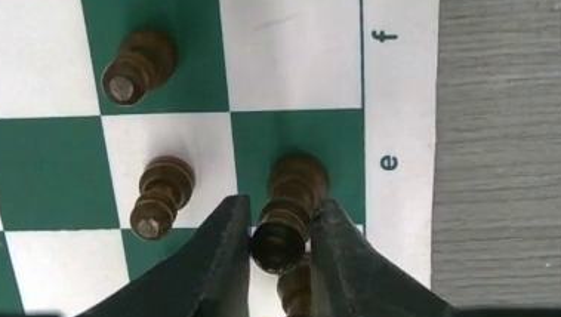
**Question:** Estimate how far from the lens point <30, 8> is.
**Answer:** Looks like 17.1 centimetres.

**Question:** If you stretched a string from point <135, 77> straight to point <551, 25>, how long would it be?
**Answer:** Estimated: 10.8 centimetres.

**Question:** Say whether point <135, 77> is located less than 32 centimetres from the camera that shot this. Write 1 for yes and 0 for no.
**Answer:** 1

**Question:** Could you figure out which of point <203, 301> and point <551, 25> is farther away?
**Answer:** My answer is point <551, 25>.

